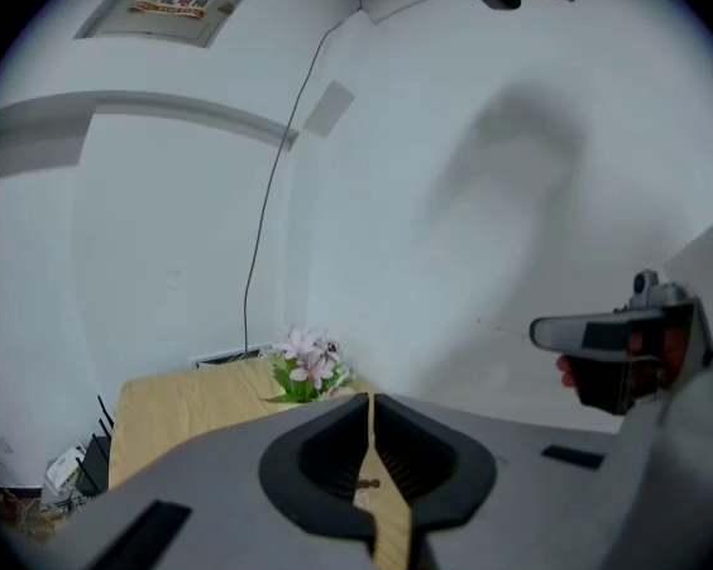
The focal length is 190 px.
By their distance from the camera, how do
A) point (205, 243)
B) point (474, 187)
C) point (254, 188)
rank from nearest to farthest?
point (474, 187) < point (205, 243) < point (254, 188)

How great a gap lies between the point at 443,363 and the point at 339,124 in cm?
83.9

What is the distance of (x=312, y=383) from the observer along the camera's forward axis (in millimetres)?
301

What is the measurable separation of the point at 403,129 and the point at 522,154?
301 millimetres

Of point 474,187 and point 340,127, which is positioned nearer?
point 474,187

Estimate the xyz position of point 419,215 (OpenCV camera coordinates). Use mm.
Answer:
(141, -161, 412)

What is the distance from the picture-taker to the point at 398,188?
445 millimetres

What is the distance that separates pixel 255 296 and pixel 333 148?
602 millimetres

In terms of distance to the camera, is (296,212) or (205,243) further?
(296,212)

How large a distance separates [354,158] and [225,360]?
0.82m

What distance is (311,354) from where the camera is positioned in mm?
330

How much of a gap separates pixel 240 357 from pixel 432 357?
0.67 m

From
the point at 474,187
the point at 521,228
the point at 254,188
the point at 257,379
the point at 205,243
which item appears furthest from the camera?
the point at 254,188

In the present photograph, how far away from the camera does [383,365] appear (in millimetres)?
494

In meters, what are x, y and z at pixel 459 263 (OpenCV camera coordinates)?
(0.207, -0.046, 0.353)

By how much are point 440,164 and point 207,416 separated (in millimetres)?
741

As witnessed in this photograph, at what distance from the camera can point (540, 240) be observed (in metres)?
0.24

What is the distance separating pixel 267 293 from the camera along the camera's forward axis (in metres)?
0.68

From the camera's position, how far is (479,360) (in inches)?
12.62

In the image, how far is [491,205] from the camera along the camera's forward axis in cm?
30.3

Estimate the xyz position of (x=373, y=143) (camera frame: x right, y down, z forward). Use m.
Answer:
(0.044, -0.417, 0.494)

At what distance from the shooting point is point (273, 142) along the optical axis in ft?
1.89

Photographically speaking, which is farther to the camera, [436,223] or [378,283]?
[378,283]
